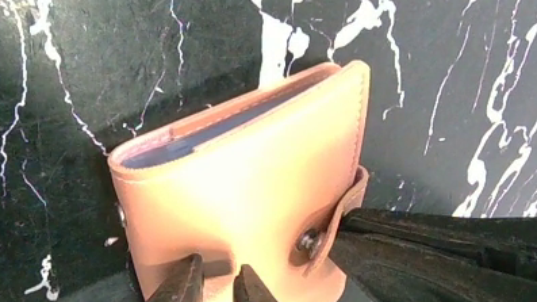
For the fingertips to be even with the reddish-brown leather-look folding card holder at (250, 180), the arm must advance 1.0 cm.
